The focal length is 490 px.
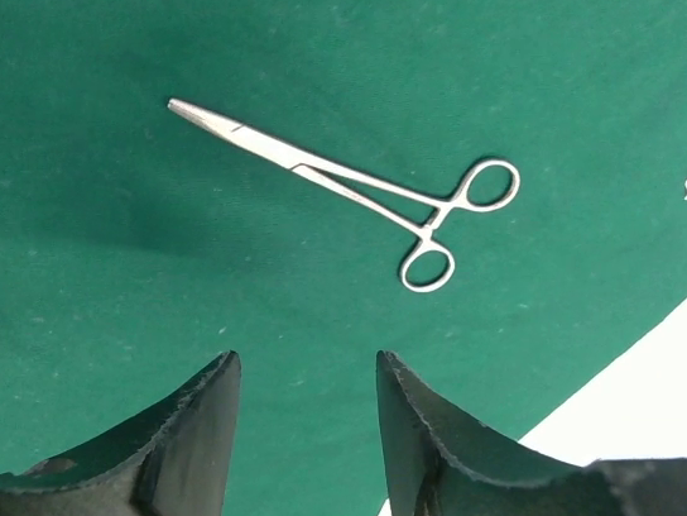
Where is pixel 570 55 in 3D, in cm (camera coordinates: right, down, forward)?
(8.2, -7.3, 18.0)

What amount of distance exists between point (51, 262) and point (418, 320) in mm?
158

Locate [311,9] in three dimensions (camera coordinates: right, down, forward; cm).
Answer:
(-0.9, -6.9, 13.8)

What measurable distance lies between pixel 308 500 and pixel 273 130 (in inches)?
9.70

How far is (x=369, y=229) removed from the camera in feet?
0.64

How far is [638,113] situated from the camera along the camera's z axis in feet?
0.69

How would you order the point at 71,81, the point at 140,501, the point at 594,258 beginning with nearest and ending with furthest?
the point at 140,501 < the point at 71,81 < the point at 594,258

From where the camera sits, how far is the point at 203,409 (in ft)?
0.33

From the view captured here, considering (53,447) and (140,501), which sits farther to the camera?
(53,447)

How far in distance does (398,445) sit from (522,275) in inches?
6.68

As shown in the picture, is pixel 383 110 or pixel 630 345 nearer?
pixel 383 110

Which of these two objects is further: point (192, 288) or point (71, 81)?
point (192, 288)

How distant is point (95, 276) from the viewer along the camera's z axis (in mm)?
161

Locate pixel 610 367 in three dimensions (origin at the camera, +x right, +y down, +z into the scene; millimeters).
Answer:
(200, 82, 367)

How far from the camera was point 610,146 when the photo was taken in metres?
0.22

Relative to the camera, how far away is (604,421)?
17.03 inches

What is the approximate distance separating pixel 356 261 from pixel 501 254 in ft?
0.25

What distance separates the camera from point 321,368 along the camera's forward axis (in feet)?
0.77

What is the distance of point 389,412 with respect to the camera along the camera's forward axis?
11.5cm

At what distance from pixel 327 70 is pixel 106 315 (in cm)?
11.2

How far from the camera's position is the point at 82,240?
15.2 cm

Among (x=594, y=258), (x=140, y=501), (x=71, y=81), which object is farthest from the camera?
(x=594, y=258)

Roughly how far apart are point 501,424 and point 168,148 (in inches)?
11.80
